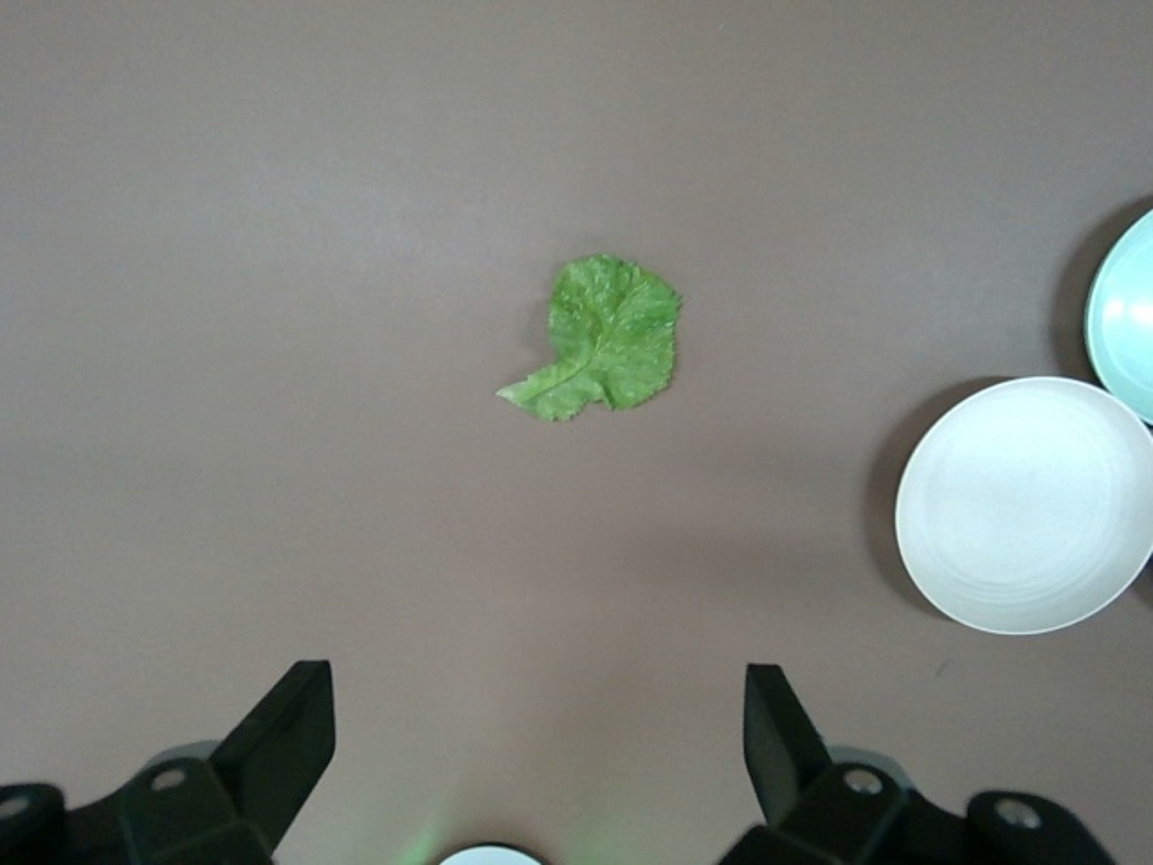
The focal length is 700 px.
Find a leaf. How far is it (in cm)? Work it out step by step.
Position in the image: (615, 310)
Opposite edges: (566, 419), (644, 269)
Span in pixels = √((644 - 566)² + (419 - 269)²) = 169 px
Actual span ≈ 14.3 cm
Depth = focal length · actual span / span in pixels = 700 · 14.3 / 169 = 59.2 cm
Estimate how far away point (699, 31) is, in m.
0.559
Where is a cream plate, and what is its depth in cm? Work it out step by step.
Position in the image: (1027, 487)
Opposite edges: (1024, 379), (1024, 633)
Span in pixels = 633 - 379 = 254 px
Actual span ≈ 22.4 cm
Depth = focal length · actual span / span in pixels = 700 · 22.4 / 254 = 61.7 cm
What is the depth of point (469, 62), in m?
0.567
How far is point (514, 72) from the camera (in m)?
0.568
